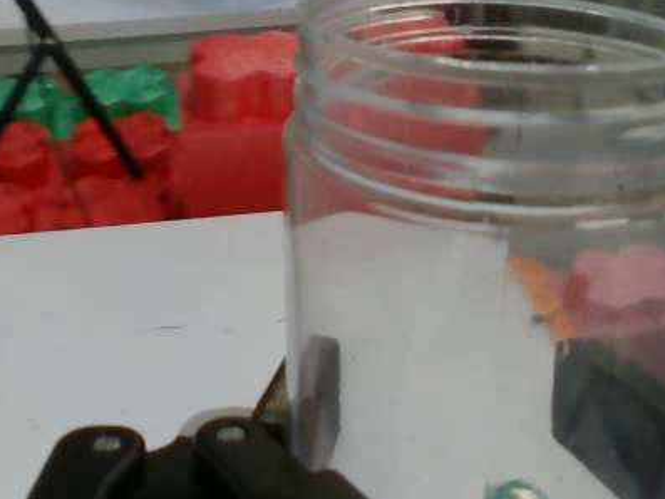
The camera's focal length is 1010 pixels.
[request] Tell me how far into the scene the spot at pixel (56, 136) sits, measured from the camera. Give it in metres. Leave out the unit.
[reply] 1.262
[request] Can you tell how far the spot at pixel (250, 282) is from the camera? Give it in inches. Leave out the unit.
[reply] 33.8
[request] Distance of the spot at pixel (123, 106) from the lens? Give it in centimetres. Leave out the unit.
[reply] 128.0
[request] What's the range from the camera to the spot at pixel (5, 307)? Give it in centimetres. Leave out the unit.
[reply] 82.6
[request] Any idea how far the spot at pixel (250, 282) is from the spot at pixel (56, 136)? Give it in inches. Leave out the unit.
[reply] 20.5
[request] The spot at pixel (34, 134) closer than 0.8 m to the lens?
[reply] No
